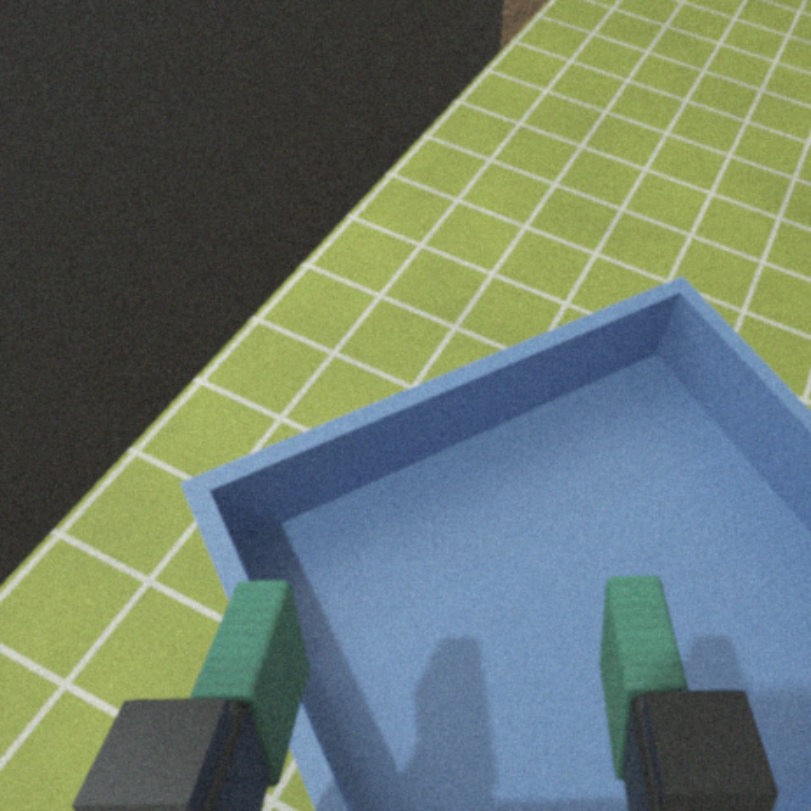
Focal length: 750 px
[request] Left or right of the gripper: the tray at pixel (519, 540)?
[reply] right
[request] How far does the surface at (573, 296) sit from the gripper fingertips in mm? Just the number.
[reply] 187
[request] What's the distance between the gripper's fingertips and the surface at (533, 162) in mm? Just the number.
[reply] 259
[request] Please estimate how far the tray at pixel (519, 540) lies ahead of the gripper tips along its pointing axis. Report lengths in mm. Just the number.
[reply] 82
